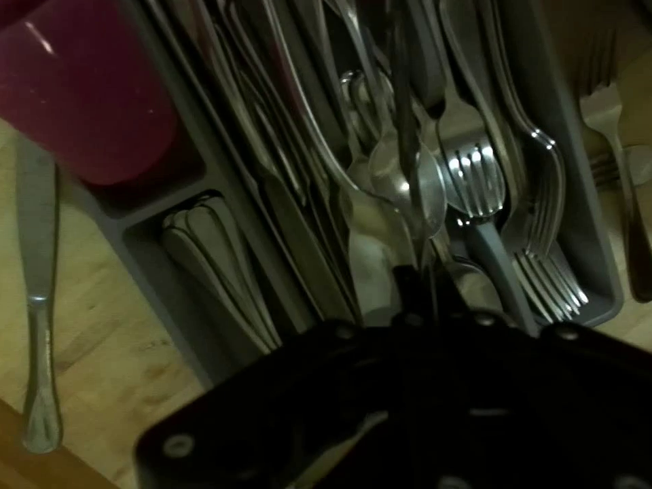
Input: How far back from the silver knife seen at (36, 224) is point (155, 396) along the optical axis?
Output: 45 mm
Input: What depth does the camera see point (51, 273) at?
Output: 308 mm
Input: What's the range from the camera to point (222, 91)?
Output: 266 mm
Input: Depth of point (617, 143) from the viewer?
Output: 315 mm
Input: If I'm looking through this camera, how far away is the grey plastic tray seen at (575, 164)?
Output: 281 mm
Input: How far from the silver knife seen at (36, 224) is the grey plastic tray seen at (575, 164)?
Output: 316 mm
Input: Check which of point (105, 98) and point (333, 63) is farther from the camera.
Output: Point (333, 63)
